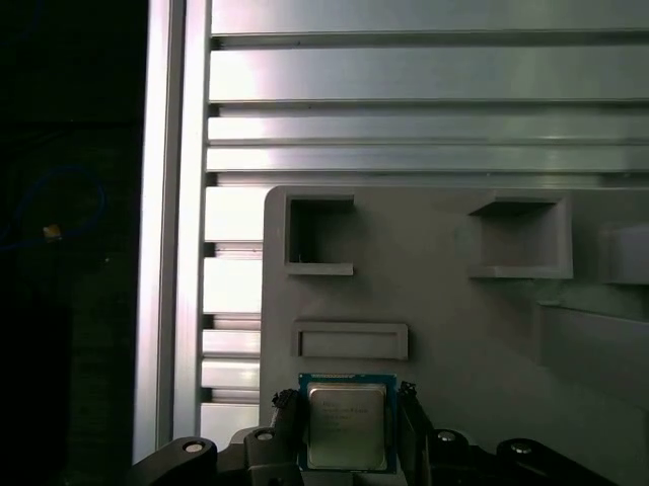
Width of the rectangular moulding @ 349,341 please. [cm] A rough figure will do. 2 cm, roughly.
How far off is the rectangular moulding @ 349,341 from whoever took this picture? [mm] Looks like 203 mm.
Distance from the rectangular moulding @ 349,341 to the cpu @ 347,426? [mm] Best guess: 56 mm.
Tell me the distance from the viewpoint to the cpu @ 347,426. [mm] I'd estimate 151 mm.
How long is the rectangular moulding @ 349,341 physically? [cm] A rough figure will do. I'd say 6 cm.
